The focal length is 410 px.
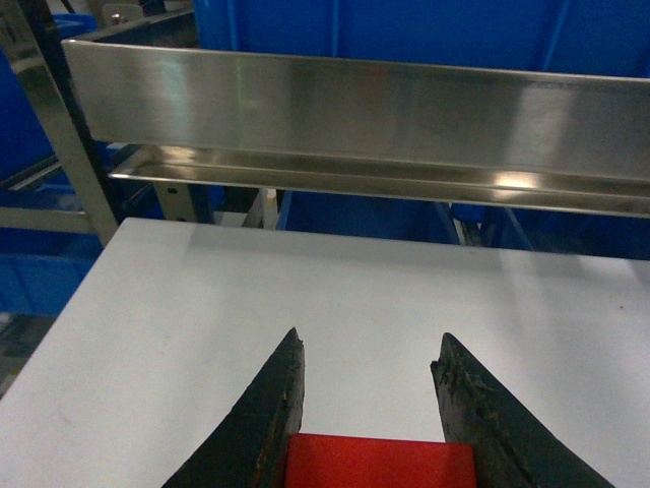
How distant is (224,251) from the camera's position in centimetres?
39.6

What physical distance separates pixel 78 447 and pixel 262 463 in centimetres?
27.4

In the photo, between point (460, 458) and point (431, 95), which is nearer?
point (460, 458)

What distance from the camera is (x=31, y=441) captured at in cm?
26.8

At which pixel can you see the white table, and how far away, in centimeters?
(306,295), 36.0 centimeters

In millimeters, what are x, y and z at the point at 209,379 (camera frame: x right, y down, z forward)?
(-92, 92, 302)

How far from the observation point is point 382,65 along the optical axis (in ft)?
0.839

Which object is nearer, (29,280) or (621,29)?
(621,29)

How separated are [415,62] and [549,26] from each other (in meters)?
0.087

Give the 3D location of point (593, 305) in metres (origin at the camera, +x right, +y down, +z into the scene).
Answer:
(0.231, 0.044, 0.362)

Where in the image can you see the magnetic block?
(381, 463)

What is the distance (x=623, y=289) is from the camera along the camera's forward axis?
37.6 centimetres

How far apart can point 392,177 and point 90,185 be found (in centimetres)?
36.5

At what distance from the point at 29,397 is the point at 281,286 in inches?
7.88

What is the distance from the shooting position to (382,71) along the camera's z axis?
25.8 centimetres

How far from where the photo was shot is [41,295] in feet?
2.818

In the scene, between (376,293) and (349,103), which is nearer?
(349,103)

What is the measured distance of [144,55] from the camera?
0.875 ft

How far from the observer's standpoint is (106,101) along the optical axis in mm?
292
